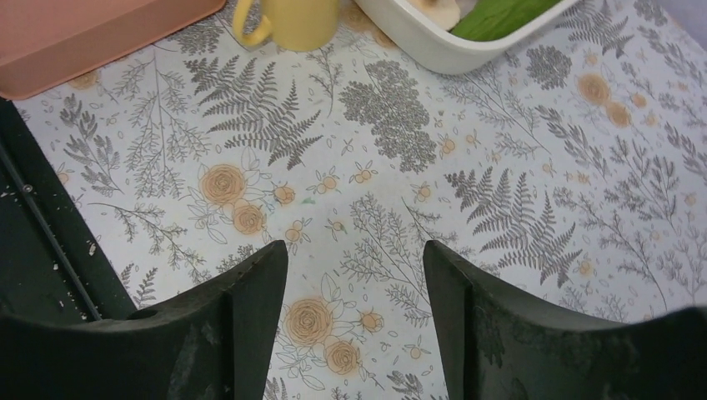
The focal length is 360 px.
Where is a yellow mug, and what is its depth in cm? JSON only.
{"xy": [300, 21], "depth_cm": 34.6}
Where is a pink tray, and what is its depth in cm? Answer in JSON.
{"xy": [65, 37], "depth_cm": 31.2}
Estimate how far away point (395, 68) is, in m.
0.391
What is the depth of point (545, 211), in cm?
36.9
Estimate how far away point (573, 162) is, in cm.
38.9
